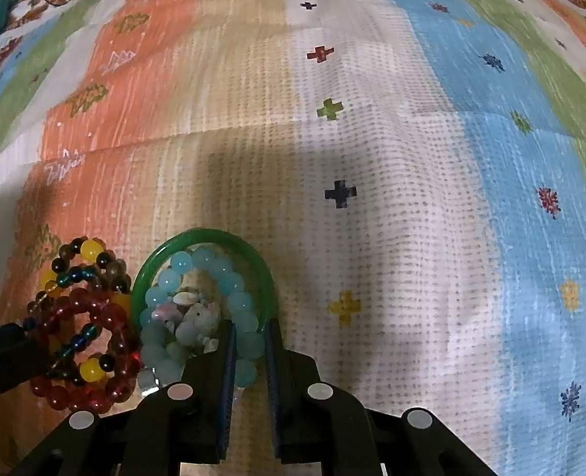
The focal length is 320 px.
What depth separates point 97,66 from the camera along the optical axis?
24.3cm

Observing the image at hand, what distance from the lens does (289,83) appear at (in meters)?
0.198

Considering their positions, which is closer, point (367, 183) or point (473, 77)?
point (367, 183)

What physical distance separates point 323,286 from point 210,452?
9.4 centimetres

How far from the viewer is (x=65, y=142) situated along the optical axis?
0.199m

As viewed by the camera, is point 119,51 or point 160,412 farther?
point 119,51

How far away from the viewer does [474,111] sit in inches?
6.83

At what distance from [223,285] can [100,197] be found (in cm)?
10.6

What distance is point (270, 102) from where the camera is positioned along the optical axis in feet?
0.627

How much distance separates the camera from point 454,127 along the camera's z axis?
169 millimetres

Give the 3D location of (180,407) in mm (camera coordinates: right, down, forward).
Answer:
(-26, 41, 66)

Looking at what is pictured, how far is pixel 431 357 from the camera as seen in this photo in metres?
0.126

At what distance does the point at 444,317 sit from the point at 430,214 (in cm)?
5.1

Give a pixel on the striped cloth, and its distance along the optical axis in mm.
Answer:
(412, 174), 160 mm

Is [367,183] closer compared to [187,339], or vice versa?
[187,339]

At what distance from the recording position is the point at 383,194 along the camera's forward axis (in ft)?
0.517

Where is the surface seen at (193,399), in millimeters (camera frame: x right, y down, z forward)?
(-24, 40, 69)

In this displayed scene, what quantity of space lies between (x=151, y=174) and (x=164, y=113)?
5.4 centimetres

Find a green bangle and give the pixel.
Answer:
(203, 239)
